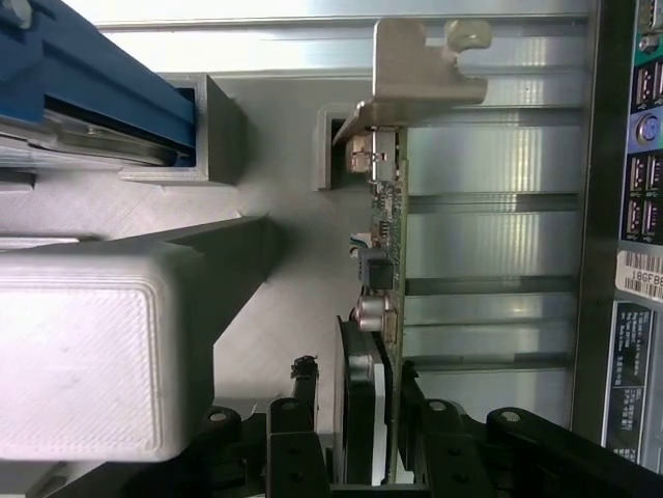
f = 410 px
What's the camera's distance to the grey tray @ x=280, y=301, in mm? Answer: Around 194 millimeters.
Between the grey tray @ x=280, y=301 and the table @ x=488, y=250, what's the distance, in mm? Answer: Around 103 millimeters.
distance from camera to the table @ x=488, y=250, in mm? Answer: Around 195 millimeters.
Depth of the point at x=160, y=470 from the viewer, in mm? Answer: Around 80 millimeters.
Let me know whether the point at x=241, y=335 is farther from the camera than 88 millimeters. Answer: Yes.
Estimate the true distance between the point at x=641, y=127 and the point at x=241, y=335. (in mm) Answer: Around 194 millimeters.
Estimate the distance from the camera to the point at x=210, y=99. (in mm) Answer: Around 146 millimeters.
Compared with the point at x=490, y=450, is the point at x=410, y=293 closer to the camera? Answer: No.
